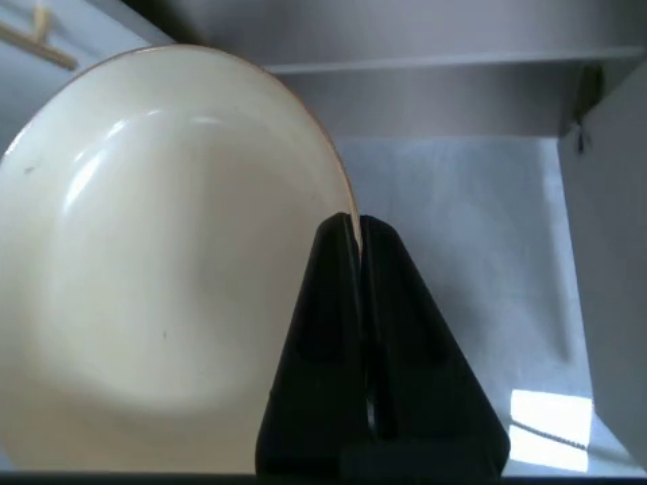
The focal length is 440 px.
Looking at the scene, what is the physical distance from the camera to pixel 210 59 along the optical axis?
156mm

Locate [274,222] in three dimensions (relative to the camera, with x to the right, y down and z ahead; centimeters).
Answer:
(-1.9, -0.8, 17.1)

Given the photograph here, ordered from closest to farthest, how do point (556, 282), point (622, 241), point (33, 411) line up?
point (33, 411), point (622, 241), point (556, 282)

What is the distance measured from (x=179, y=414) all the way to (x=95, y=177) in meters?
0.10

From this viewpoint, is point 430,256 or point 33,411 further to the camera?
point 430,256

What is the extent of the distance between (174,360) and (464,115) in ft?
2.03

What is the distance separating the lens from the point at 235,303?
175mm

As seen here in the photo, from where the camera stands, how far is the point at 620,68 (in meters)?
0.37

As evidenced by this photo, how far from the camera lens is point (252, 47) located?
45.2cm

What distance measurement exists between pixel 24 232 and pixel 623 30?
0.44 metres

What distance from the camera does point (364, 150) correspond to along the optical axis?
0.84m

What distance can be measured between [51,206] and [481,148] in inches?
28.78

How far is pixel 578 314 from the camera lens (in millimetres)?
738

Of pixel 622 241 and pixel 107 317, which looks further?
pixel 622 241

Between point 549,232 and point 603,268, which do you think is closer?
point 603,268

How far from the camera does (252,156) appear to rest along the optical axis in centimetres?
17.3

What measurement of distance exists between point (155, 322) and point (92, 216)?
0.168 feet

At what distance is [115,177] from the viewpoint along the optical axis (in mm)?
183

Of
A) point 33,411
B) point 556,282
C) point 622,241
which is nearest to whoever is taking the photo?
point 33,411

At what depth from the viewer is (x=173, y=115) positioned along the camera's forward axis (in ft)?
0.58

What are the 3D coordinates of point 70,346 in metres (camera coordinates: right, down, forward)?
(-0.097, 0.040, 0.170)

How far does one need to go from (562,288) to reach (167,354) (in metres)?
0.74

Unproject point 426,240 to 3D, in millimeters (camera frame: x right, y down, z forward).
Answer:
(188, -4, 808)
